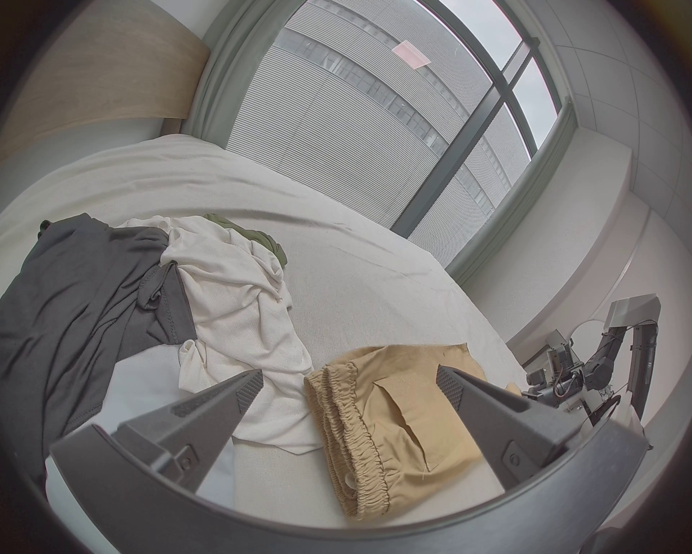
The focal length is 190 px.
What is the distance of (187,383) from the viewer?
0.101m

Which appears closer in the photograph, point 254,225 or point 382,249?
point 254,225

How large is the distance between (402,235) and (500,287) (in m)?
1.209

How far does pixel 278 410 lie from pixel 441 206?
159.2 centimetres

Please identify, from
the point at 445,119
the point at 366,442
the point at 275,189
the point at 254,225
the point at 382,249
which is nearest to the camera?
the point at 366,442

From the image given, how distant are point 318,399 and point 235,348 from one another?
0.091m

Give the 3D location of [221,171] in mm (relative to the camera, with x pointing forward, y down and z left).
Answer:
(489, -350, 407)

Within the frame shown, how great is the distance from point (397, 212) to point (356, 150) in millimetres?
574

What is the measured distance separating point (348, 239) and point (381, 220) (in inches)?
35.36

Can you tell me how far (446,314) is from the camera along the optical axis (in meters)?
0.609

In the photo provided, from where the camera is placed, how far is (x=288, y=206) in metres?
0.550

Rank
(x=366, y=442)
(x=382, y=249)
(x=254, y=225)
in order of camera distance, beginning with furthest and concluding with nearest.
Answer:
(x=382, y=249), (x=254, y=225), (x=366, y=442)

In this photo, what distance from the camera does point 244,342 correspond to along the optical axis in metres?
0.160

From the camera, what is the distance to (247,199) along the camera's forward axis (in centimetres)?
43.6

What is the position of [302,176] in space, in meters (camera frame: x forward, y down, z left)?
(1.048, -0.621, 0.266)

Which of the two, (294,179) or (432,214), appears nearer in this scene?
(294,179)

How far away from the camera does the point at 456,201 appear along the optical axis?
131.1cm

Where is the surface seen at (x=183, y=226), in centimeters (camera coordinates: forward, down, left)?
(21.6, -7.5, 24.0)

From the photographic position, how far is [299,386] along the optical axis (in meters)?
0.174

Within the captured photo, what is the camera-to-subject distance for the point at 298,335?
238 millimetres

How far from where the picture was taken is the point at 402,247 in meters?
1.042

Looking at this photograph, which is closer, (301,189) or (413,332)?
(413,332)

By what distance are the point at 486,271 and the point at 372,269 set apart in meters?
1.833
